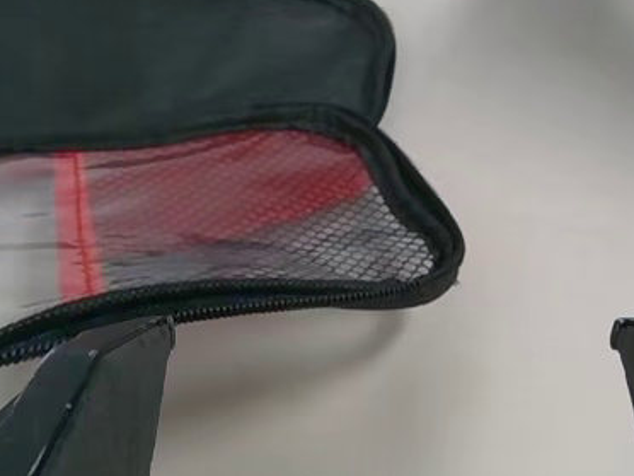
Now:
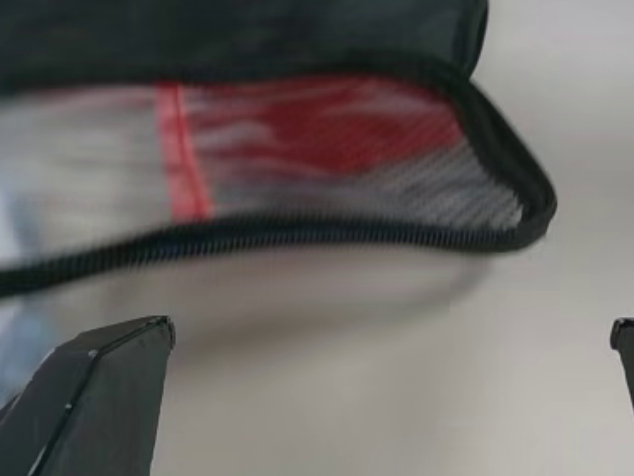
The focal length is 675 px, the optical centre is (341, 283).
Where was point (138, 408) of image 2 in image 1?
on the gripper
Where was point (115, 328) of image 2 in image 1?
on the gripper
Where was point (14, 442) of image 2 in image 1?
on the gripper
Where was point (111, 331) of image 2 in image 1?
on the gripper
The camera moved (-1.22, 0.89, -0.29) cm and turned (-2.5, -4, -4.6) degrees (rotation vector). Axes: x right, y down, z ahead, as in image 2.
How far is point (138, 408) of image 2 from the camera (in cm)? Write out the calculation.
Same point in image 1: it moves with the camera, so can't triangulate
Depth by eye ≈ 8.7 cm
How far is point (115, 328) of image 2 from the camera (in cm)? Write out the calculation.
Same point in image 1: it moves with the camera, so can't triangulate
Depth by eye ≈ 9.5 cm
